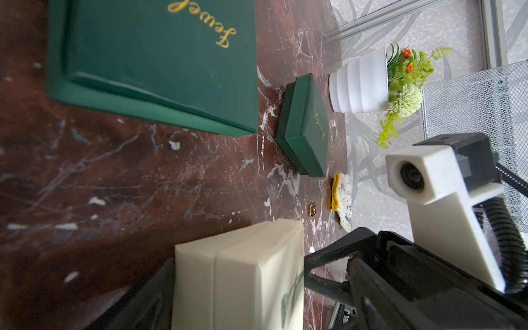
Measuring the yellow fuzzy strip's sideways offset from the gripper along the camera's left-to-right axis, is it positive or negative? Answer: positive
Would nudging the yellow fuzzy strip a little to the left in the camera's view make the gap between the yellow fuzzy strip and the gripper larger or smaller? Answer: smaller
